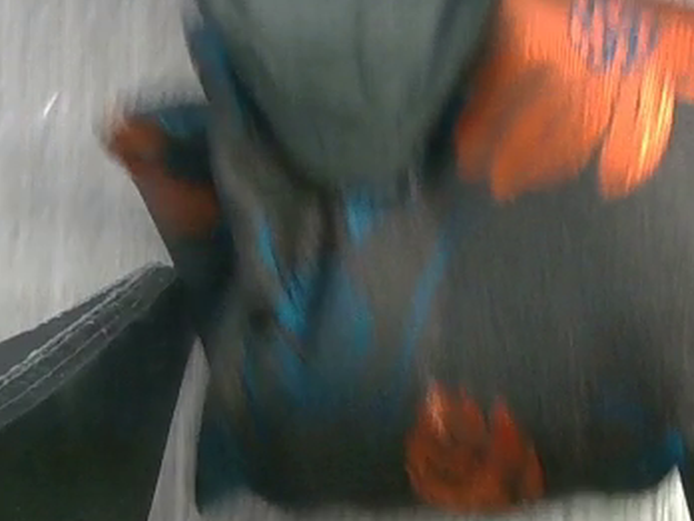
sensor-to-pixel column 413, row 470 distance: 10 centimeters
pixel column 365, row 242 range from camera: 9 centimeters
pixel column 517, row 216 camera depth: 9 centimeters
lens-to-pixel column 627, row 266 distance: 9 centimeters
